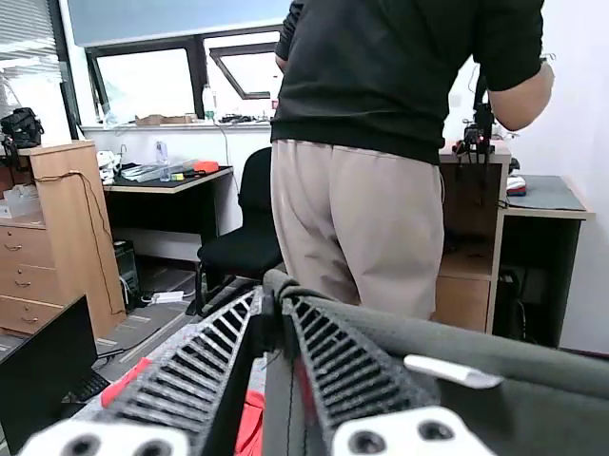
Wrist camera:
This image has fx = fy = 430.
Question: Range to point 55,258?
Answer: 179.0cm.

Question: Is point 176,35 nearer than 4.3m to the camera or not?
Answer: Yes.

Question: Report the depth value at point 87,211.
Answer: 192.5cm.

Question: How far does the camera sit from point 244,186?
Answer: 225.8cm.

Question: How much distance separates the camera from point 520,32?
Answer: 63.3cm.

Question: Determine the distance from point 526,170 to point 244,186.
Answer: 130.4cm.

